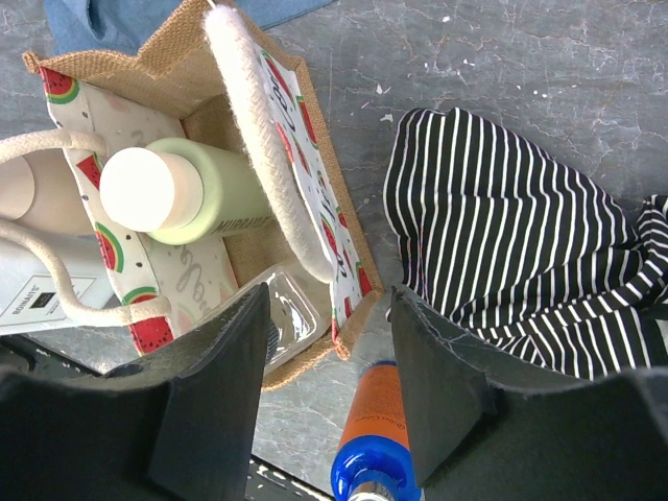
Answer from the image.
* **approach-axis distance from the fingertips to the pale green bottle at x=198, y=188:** 10 centimeters
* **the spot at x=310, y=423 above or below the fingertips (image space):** below
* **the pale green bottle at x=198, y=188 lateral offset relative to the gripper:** 8 centimeters left
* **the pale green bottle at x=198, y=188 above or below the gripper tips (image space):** above
